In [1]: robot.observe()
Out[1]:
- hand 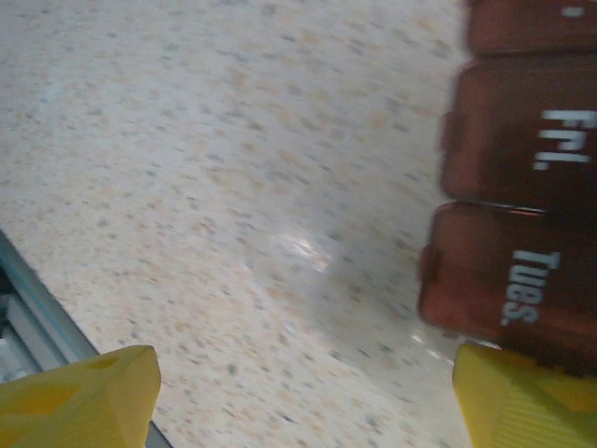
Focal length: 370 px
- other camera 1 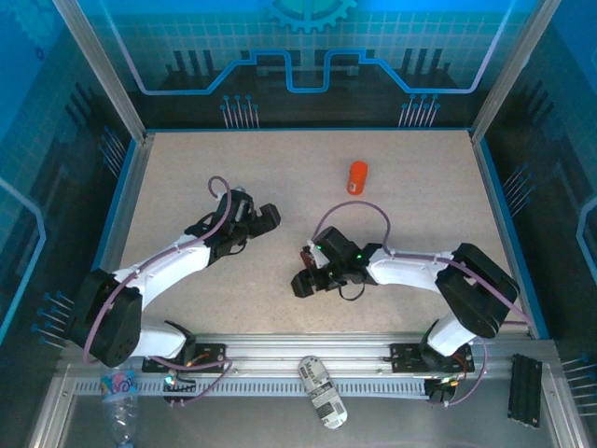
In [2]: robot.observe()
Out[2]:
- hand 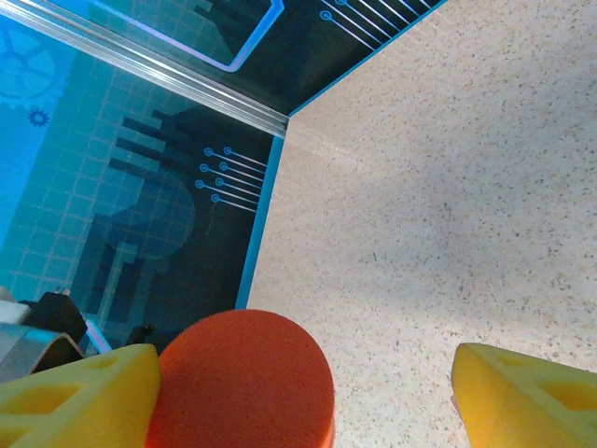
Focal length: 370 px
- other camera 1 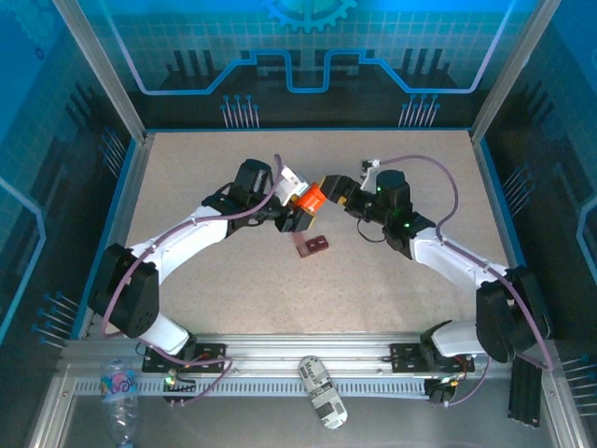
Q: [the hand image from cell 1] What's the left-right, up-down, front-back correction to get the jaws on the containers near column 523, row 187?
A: right by 4.7 cm; up by 4.5 cm; forward by 0.7 cm
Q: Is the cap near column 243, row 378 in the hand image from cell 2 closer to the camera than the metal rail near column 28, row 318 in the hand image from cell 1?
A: yes
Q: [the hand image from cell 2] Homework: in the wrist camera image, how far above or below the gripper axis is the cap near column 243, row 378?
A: down by 0.5 cm
